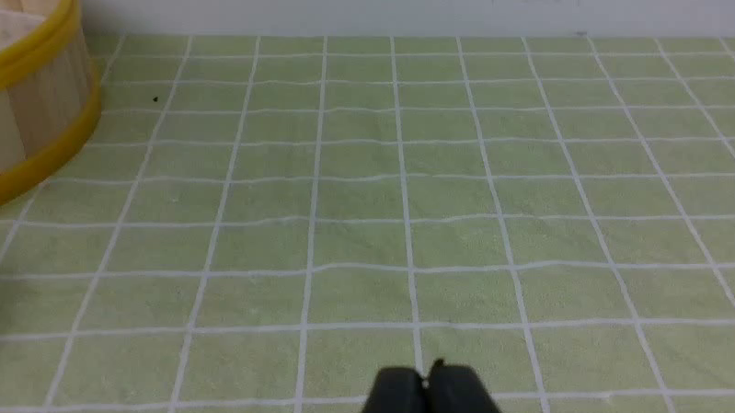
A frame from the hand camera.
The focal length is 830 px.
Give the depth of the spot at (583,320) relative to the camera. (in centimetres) 35.6
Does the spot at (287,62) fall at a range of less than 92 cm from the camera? Yes
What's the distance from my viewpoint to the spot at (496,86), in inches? 21.4
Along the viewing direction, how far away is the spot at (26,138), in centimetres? 43.5
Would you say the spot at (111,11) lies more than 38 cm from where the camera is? Yes
